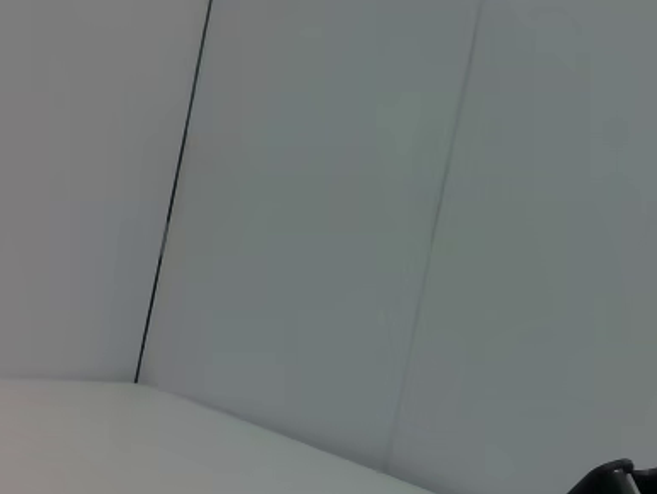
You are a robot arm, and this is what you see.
what depth is the surface at (x=332, y=106) at
Tell me briefly.
Answer: Around 46.6 inches.
The surface at (x=179, y=174) nearer to the lens than the surface at (x=375, y=273)? Return a boolean.
Answer: false
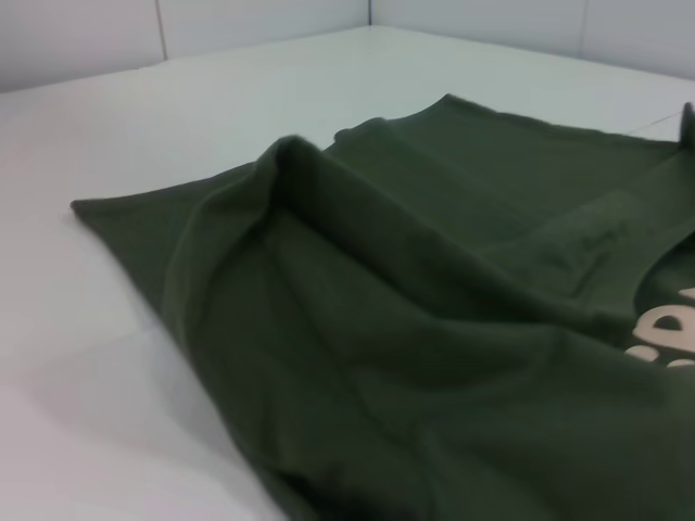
what depth is the surface at (x=675, y=49) at
Tell me briefly.
Answer: Around 31.5 inches.
The shirt at (x=434, y=347) nearer to the lens than the surface at (x=422, y=62)? Return a boolean.
Answer: true
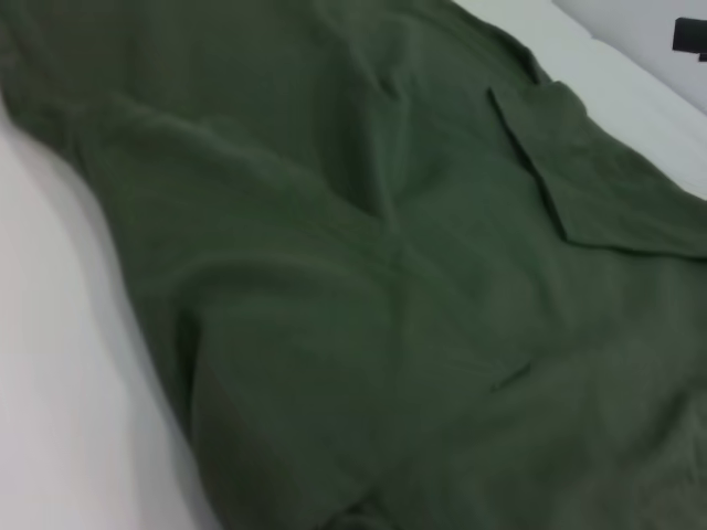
what depth is the shirt at (x=365, y=288) at
Tell me briefly.
Answer: Around 11.5 inches.
The surface at (x=313, y=282) nearer to the lens than the surface at (x=578, y=66)? Return a boolean.
Answer: true
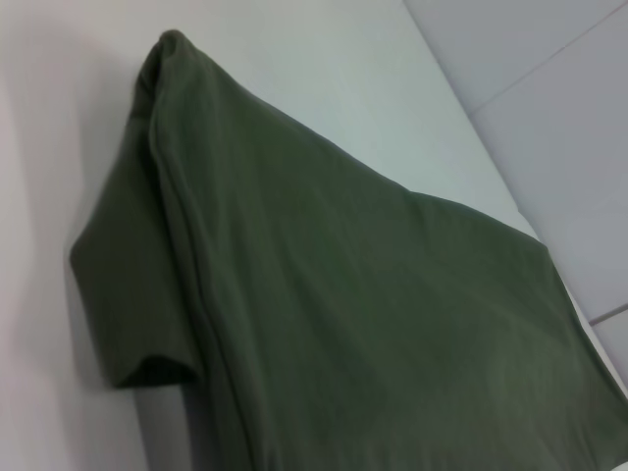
what depth is the short sleeve at (x=137, y=325) at
Tell me briefly.
Answer: Around 7.6 inches.
The surface at (x=138, y=244) nearer to the lens than the surface at (x=386, y=50)? Return a boolean.
Answer: true
